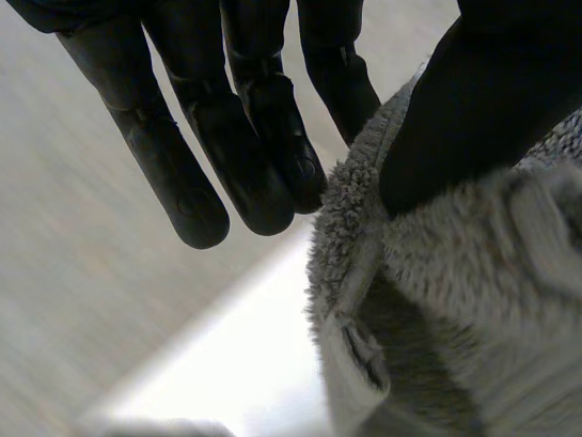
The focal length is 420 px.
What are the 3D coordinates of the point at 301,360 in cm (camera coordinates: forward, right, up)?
(36.4, 1.0, -12.5)

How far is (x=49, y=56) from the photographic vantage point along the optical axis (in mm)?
483

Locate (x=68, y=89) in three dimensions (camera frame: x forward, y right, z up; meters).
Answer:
(0.494, -0.253, 0.147)

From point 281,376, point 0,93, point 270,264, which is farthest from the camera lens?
point 270,264

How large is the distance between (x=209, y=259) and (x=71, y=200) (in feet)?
0.60

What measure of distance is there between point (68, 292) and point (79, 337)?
5.9 cm

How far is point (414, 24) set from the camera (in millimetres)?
670

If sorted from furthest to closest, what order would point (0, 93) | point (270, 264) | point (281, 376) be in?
point (270, 264), point (0, 93), point (281, 376)

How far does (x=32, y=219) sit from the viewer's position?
1.618 feet

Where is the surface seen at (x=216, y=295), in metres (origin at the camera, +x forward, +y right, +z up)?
(0.589, -0.104, -0.108)

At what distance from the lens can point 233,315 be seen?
521 millimetres

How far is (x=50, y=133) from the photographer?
1.611 ft

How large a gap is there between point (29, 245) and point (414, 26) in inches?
24.79

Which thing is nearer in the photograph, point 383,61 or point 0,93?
point 0,93

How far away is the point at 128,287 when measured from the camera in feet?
1.78

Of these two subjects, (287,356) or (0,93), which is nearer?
(287,356)

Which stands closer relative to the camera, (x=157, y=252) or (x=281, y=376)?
(x=281, y=376)

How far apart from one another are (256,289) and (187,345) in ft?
0.36

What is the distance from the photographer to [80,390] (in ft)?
1.75

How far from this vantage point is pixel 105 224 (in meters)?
0.52

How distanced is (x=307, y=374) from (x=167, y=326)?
0.29 m

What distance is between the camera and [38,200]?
0.49 m

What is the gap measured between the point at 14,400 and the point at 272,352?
1.117ft
